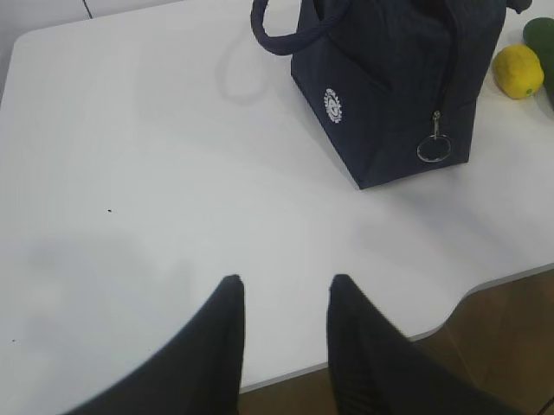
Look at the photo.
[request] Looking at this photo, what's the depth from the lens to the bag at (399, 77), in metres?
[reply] 0.34
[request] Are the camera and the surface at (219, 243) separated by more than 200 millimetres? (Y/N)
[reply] Y
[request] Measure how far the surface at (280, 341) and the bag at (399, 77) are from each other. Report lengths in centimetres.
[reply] 23
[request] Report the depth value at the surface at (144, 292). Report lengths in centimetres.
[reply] 38
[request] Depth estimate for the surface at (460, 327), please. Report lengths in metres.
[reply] 0.41
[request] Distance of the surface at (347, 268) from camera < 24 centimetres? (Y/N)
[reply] N
